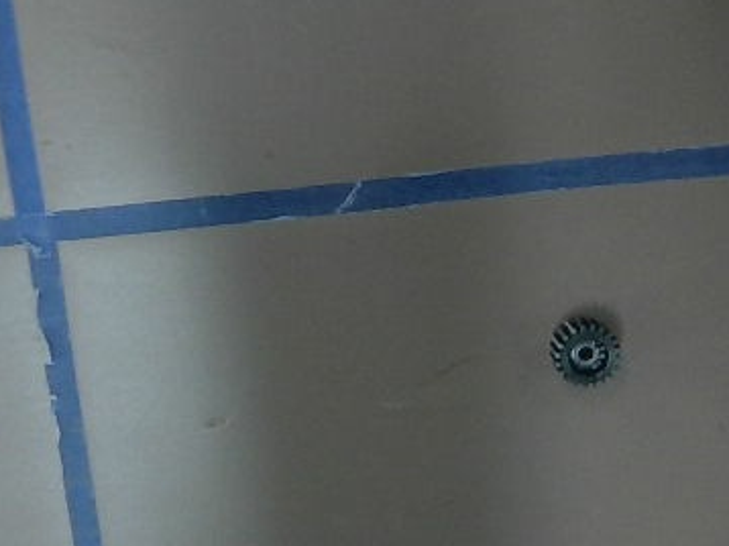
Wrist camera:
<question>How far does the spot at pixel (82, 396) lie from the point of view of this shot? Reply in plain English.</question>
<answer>The camera is 321 mm from the spot at pixel (82, 396).</answer>
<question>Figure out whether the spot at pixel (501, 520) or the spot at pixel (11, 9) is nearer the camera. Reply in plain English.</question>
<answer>Closer: the spot at pixel (11, 9)</answer>
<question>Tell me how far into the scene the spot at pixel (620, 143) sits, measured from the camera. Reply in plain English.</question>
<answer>306 mm.</answer>
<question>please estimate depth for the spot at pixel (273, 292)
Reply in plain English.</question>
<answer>The camera is 314 mm from the spot at pixel (273, 292).</answer>
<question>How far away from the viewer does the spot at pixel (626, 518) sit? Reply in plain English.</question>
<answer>That's 337 mm.</answer>
